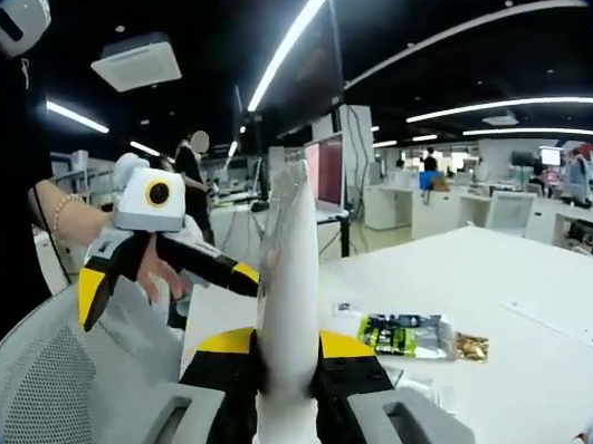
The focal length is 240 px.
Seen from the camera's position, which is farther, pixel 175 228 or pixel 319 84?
pixel 319 84

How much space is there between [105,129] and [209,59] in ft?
10.571

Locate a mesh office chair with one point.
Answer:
(63,389)

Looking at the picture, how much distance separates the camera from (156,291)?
240mm

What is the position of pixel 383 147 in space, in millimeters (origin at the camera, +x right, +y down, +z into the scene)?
(2190, -1852, 5433)

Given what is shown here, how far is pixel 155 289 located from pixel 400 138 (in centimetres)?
615.0

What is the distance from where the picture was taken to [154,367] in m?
0.233

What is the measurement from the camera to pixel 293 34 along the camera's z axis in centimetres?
193.5

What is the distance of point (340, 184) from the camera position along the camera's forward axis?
0.698m

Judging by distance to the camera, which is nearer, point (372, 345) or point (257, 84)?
point (372, 345)

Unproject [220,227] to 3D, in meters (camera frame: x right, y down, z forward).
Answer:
(-0.613, 0.041, 1.845)

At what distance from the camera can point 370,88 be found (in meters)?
4.011

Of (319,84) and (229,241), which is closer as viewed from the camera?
(319,84)

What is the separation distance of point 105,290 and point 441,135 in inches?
263.62

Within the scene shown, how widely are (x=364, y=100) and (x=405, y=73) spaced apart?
155.4 centimetres

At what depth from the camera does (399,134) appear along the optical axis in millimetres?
5251

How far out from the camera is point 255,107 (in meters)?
4.485

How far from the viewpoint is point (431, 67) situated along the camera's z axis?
276.6cm
